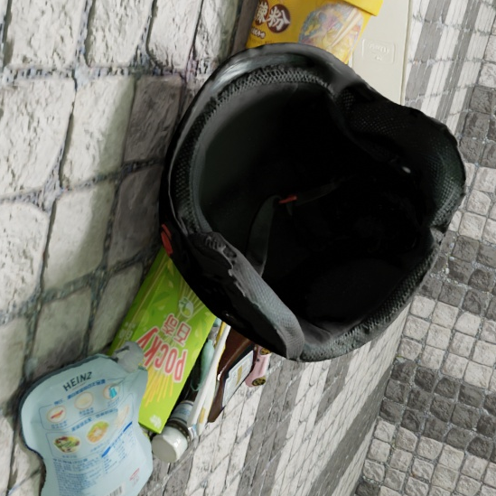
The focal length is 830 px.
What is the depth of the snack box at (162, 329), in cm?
76.4
